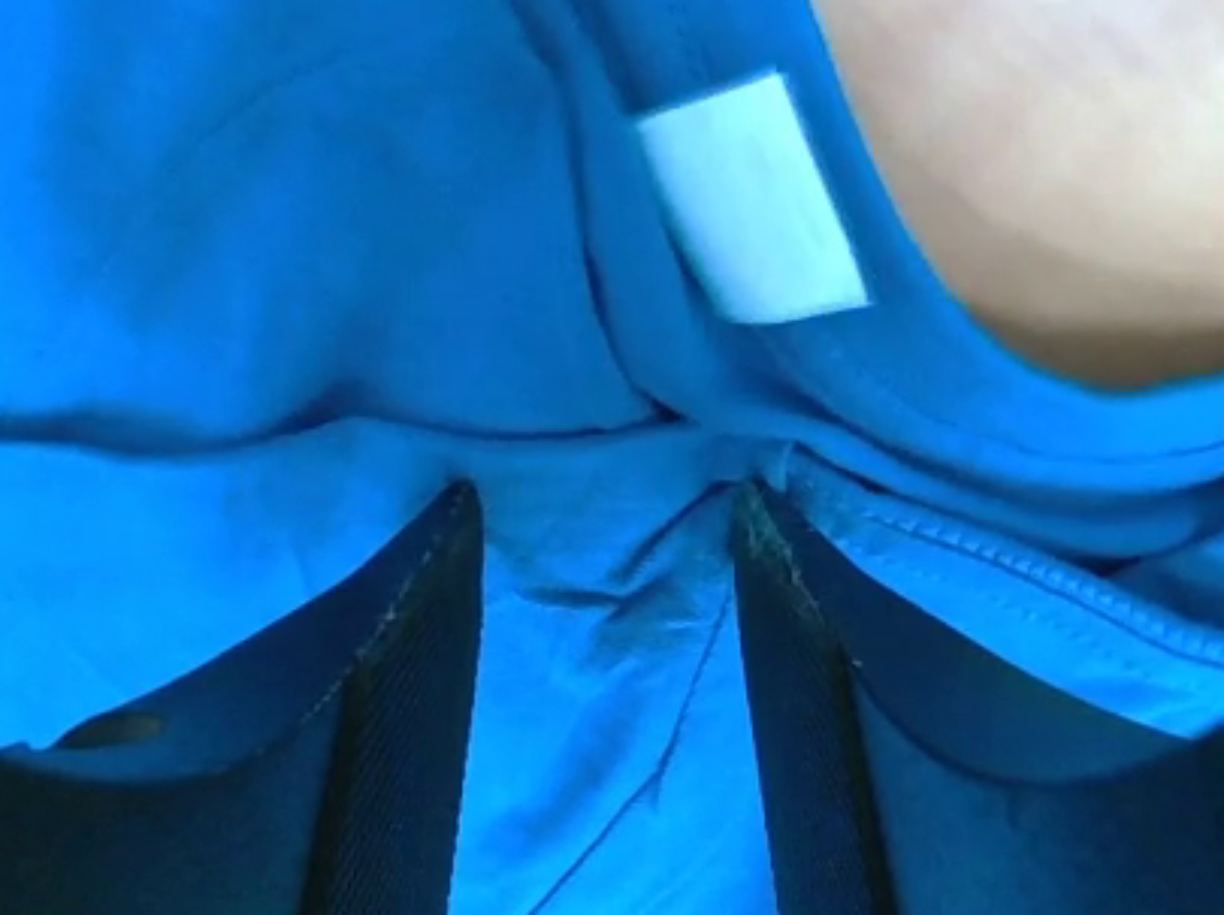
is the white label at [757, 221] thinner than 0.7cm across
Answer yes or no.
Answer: no
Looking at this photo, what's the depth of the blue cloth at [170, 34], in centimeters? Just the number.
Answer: 12.7
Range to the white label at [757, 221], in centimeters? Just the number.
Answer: 13.1
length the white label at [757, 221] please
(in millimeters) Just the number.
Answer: 28
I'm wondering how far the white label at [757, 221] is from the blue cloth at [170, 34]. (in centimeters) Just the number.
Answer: 6.7
